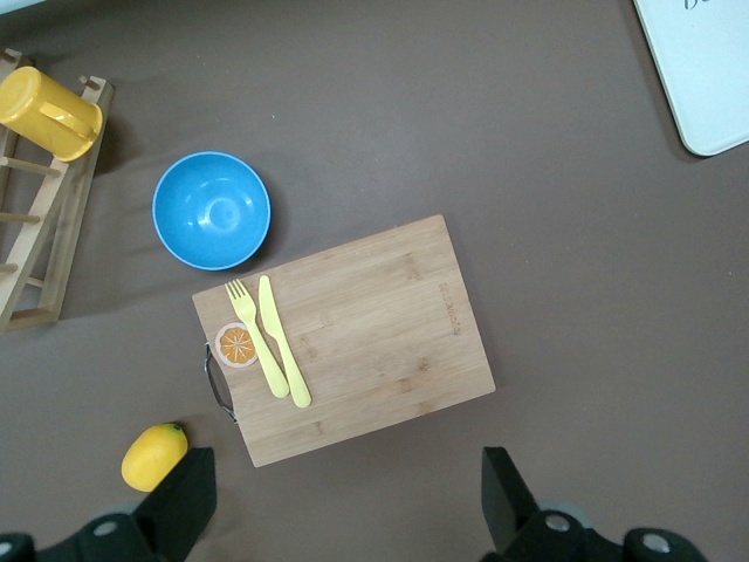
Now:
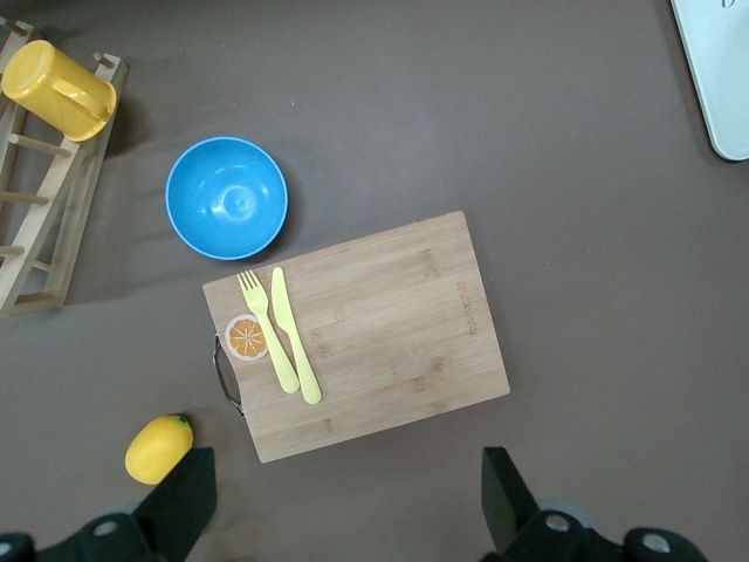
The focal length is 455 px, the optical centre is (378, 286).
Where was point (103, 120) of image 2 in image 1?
[90, 139]
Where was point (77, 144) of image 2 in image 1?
[66, 164]
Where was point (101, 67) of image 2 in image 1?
[87, 89]
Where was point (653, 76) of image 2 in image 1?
[622, 77]
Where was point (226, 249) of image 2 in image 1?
[213, 260]
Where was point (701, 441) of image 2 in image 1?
[687, 432]
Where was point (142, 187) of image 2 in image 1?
[130, 203]
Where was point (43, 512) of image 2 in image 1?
[44, 523]
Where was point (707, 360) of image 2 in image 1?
[688, 351]
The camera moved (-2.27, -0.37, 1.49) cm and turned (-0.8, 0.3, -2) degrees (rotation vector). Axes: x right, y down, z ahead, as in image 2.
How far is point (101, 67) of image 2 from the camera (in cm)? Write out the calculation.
Match in image 1: (87, 89)
Lens distortion: small
With the camera's turn undone = (87, 89) rotated by (0.8, -0.3, 2) degrees = (89, 71)
Shift in x = 89 - 101 = -12 px
Pixels from centre = 89 - 378 = -289 px
Depth = (focal length * move right - pixels from centre * move ahead) / shift = (455 * (-2.27) - (-289) * 1.49) / (-12) = (-1032.85 - (-430.61)) / (-12) = -602.24 / (-12) = 50.2 cm
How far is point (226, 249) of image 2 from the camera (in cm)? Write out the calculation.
Match in image 1: (213, 260)
Lens distortion: small
With the camera's turn undone = (213, 260) rotated by (0.8, -0.3, 2) degrees = (211, 248)
Shift in x = 211 - 226 = -15 px
Pixels from centre = 211 - 378 = -167 px
Depth = (focal length * move right - pixels from centre * move ahead) / shift = (455 * (-2.27) - (-167) * 1.49) / (-15) = (-1032.85 - (-248.83)) / (-15) = -784.02 / (-15) = 52.3 cm
